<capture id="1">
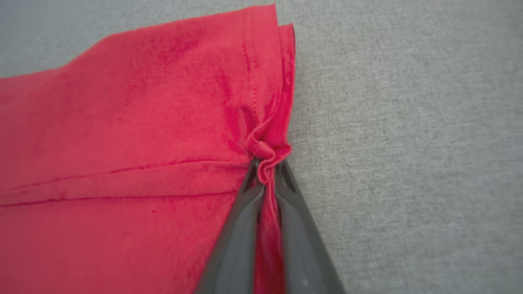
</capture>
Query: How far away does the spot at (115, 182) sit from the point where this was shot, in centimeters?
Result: 9.7 cm.
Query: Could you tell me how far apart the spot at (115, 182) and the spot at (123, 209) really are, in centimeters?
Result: 1.4 cm.
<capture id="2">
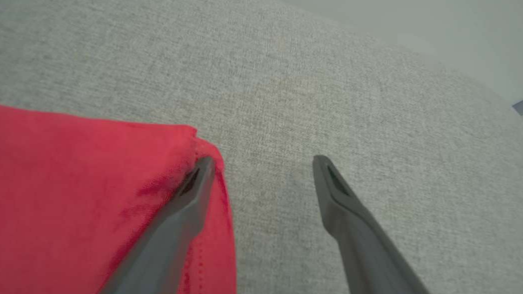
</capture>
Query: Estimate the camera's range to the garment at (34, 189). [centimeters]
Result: 8.1 cm.
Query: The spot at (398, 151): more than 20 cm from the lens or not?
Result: No.
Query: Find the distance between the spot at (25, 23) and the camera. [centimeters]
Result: 10.6 cm.
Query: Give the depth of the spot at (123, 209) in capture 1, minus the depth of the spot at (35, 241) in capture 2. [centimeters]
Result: 2.0 cm.
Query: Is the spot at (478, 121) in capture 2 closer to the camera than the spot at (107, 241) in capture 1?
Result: No.
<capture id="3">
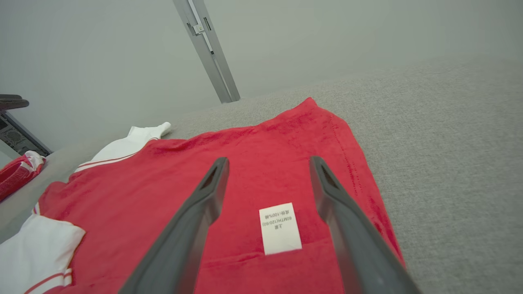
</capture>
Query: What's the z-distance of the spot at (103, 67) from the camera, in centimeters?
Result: 69.2 cm.
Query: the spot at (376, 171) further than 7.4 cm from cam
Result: Yes.
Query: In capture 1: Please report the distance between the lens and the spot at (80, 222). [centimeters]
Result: 9.6 cm.
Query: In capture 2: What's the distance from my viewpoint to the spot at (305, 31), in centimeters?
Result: 16.9 cm.
